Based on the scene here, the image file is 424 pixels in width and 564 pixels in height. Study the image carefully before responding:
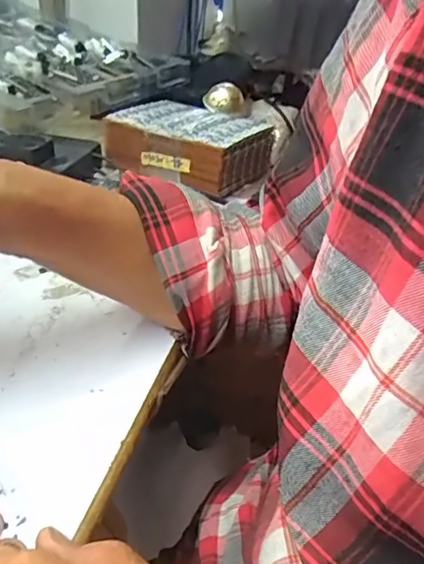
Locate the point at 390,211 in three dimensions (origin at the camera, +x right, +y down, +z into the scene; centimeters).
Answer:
(7.0, -2.5, 20.1)

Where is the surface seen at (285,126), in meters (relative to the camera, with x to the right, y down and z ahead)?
(0.114, -0.224, 0.817)

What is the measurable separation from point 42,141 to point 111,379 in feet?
0.865

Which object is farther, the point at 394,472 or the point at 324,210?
the point at 324,210

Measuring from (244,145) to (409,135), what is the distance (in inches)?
13.63

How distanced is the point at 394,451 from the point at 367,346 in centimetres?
4.3

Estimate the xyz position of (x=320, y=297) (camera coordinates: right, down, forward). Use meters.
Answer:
(0.050, 0.009, 0.226)

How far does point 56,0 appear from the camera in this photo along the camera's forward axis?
963mm

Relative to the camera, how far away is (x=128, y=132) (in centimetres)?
55.8

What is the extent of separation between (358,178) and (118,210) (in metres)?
0.129

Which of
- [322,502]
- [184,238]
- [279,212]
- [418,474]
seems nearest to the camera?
[418,474]

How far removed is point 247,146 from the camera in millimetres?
539

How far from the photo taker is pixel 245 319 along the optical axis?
31.4 centimetres

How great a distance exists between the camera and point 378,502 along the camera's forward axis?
0.183 m

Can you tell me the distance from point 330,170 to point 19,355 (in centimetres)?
20.7

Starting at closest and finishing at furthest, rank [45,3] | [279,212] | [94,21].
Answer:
[279,212] < [45,3] < [94,21]

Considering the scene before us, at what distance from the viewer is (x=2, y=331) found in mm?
313

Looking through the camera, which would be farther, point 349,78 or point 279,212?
point 279,212

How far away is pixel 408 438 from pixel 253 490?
0.161 meters

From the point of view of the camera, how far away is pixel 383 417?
0.601 feet

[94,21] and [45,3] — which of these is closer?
[45,3]

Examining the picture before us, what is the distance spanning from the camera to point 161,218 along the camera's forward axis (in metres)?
0.289

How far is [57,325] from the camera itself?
1.057 ft
